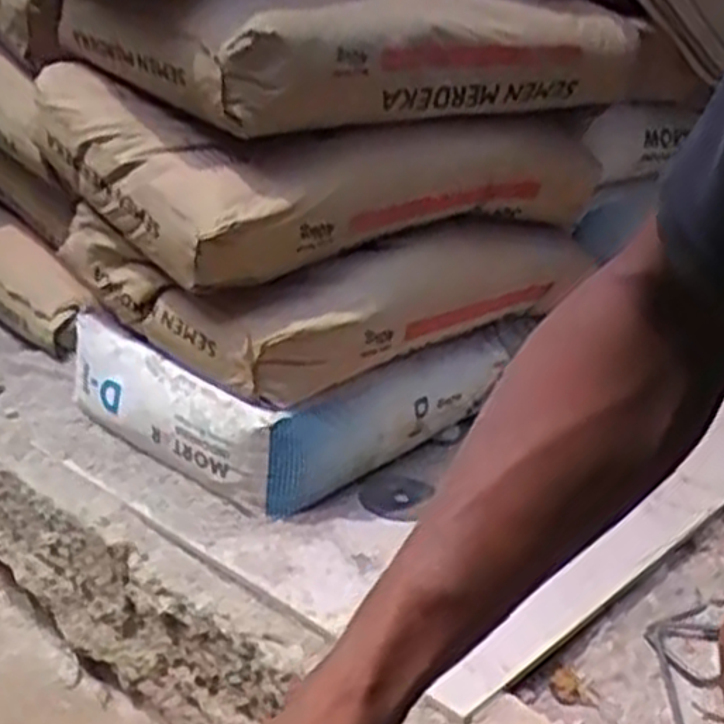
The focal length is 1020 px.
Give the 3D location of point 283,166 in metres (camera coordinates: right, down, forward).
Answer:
(-0.073, -0.182, 0.936)

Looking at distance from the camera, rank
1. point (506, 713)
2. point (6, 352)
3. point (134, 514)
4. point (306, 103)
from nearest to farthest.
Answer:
point (506, 713), point (306, 103), point (134, 514), point (6, 352)

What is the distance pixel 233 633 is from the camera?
0.896 meters

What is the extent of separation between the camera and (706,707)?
0.862m

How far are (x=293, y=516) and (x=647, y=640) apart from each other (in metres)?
0.342

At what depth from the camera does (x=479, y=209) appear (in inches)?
43.93

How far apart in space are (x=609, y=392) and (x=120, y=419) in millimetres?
750

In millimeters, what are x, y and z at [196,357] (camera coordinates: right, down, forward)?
(-163, -5, 999)

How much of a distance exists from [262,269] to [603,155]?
634 millimetres

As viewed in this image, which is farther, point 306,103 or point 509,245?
point 509,245

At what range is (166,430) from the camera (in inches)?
40.68

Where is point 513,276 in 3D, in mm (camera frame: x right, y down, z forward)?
(174, -99, 1174)

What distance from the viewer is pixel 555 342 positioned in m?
0.446

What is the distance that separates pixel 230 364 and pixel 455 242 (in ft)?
0.953

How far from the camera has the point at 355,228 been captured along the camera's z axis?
99.7 cm

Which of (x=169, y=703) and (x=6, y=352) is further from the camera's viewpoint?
(x=6, y=352)

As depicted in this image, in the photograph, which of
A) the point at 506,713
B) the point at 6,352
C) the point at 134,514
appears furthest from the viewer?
the point at 6,352

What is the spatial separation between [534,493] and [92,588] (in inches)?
28.76

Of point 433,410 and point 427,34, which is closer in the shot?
point 427,34

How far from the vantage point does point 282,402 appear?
962 millimetres

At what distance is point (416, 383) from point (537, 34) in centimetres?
40.9

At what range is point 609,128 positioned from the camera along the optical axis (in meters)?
1.375

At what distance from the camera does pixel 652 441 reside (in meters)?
0.445
